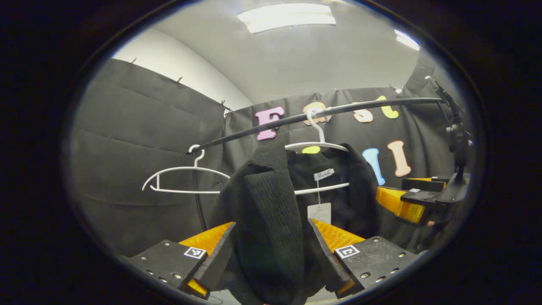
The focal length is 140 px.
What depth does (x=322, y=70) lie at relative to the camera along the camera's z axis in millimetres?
1958

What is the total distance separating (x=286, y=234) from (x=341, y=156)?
27.6 centimetres

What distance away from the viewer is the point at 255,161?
0.19m

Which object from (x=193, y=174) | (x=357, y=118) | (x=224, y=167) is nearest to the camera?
(x=193, y=174)

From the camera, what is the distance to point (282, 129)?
1.20 m

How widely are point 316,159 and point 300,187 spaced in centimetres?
9.5

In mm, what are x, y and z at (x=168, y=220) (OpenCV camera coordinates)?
(-708, 522, 624)

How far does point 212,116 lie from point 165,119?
1.979 feet

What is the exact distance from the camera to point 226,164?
1.29 m

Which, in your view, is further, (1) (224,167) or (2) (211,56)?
(2) (211,56)

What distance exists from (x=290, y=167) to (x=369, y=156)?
33.59 inches

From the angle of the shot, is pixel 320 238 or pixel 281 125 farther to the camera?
pixel 281 125

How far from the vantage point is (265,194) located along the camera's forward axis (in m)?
0.14

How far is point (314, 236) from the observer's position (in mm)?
106

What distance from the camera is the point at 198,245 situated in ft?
0.27

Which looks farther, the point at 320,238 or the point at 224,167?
the point at 224,167

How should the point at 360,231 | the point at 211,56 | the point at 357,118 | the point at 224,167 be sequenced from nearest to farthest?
the point at 360,231
the point at 357,118
the point at 224,167
the point at 211,56

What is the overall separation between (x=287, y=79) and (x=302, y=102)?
5.209 ft

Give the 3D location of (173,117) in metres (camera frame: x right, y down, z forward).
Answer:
(-0.826, -0.347, 0.901)

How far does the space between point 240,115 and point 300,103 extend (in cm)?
70.2

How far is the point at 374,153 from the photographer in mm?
800

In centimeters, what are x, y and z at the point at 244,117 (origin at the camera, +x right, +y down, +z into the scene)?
(-30.0, -46.4, 145.4)

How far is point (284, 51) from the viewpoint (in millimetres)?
1692
